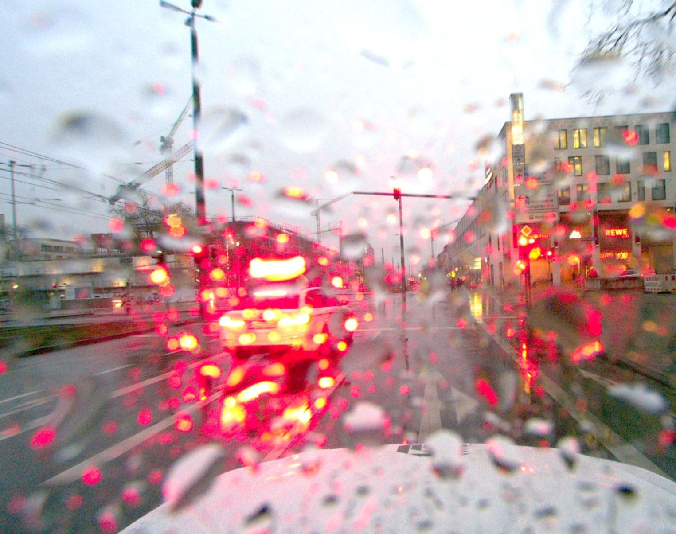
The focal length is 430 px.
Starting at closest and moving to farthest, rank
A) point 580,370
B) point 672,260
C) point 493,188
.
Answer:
point 580,370
point 493,188
point 672,260

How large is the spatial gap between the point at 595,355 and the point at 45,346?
43.3 feet

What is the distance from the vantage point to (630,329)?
9.10m

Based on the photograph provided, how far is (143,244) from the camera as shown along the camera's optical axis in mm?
21556

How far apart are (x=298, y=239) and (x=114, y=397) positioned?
3681 millimetres

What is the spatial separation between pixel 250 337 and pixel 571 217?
16183 mm

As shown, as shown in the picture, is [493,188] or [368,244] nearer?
[493,188]

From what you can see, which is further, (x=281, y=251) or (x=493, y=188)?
(x=493, y=188)

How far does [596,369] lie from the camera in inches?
249

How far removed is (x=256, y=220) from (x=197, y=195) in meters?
2.72

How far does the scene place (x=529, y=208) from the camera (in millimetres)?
18886

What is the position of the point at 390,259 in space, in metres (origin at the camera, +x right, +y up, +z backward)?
(6.39, 0.88, -49.46)

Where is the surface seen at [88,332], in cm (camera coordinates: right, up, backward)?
(-788, -215, -1607)

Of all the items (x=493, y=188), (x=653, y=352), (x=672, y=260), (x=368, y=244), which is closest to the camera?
(x=653, y=352)

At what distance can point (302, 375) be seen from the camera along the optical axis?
26.3ft

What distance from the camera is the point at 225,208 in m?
22.1

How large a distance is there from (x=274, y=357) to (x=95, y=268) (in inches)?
3562

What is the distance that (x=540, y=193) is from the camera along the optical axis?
18752 millimetres

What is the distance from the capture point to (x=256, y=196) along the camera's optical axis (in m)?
22.2

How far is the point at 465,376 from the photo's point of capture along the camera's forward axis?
6218cm

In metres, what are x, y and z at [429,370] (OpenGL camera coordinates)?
(1.58, -1.75, -7.14)

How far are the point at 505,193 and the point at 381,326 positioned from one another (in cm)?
3181
